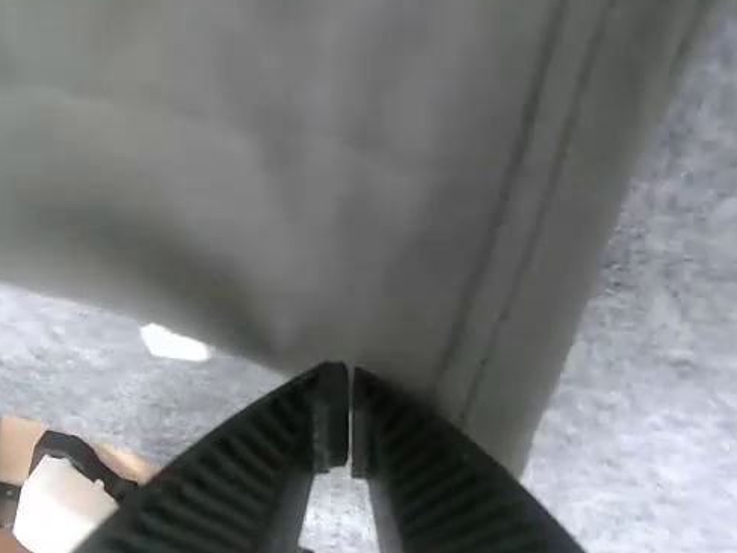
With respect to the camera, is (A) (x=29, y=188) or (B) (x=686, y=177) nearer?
(B) (x=686, y=177)

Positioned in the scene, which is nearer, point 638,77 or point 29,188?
point 638,77

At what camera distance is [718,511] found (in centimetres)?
16.9

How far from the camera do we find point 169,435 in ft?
0.71

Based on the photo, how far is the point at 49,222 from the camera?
6.24 inches

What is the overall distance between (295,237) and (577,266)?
0.186ft

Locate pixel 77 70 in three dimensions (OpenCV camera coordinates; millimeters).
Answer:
(-56, -40, 133)

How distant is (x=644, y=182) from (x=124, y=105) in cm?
9.9

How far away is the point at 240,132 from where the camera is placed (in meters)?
0.13

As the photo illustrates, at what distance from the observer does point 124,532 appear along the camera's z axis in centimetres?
8.8

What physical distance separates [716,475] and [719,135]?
0.296ft

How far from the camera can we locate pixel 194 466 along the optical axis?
0.334 ft

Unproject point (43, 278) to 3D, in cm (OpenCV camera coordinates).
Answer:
(-7.9, 0.1, 17.0)

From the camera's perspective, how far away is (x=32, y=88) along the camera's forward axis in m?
0.14

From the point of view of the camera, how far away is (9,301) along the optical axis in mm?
195

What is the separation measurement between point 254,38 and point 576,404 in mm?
106

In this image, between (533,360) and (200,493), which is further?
(533,360)

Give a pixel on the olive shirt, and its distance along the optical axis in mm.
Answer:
(272, 166), 132 mm
